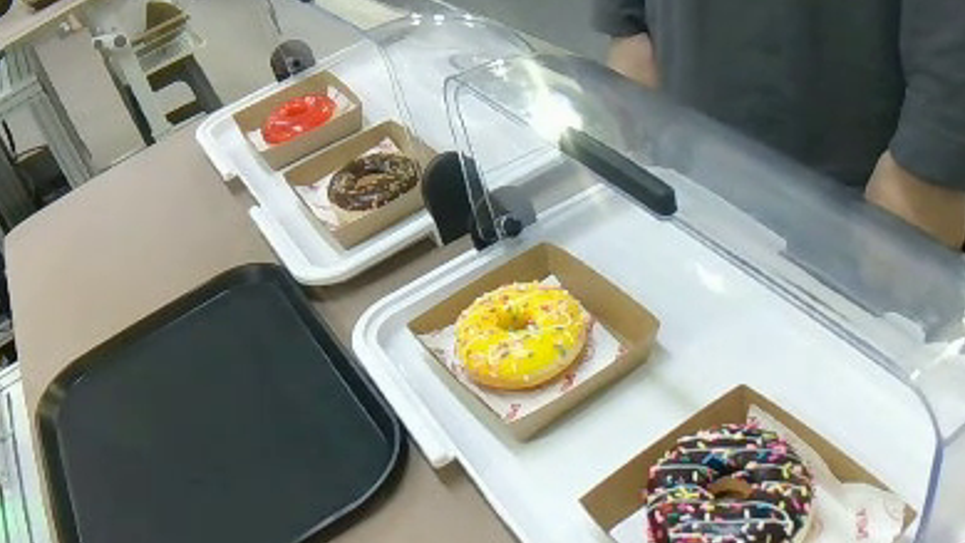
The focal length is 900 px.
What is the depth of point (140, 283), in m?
0.84
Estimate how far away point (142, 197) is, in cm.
98.3
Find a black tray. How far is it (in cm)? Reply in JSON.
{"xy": [219, 430], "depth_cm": 65.4}
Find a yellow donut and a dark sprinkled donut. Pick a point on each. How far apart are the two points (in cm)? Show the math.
Yellow donut: pixel (522, 331), depth ≈ 60.4 cm
Dark sprinkled donut: pixel (733, 489), depth ≈ 45.9 cm
Difference across the image ≈ 13.7 cm
Depth difference = 60.4 − 45.9 = 14.5 cm
Total distance = √(difference across the image² + depth difference²) = √(13.7² + 14.5²) = 19.9 cm
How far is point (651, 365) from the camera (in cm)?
59.4
